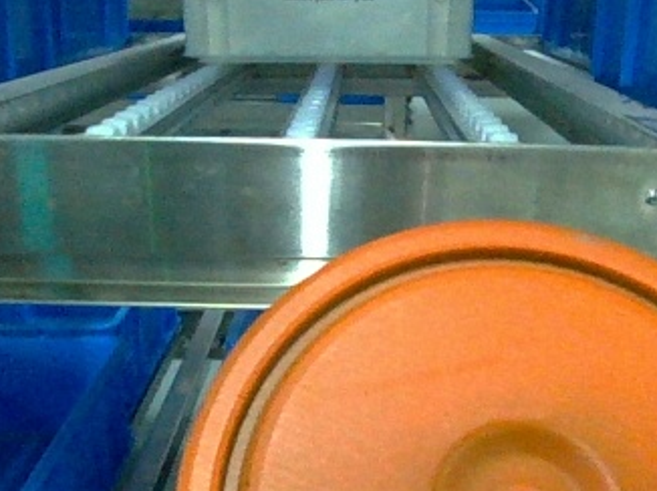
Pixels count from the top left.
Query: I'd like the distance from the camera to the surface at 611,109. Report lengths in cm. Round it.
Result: 58 centimeters
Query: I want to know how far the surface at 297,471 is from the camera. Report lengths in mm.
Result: 66 millimeters
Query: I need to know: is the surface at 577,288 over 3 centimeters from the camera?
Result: Yep
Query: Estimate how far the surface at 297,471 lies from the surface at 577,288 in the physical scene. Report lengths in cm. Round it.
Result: 3 centimeters
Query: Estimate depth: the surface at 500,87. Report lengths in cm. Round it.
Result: 95 centimeters
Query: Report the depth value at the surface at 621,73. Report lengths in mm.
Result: 747 millimeters
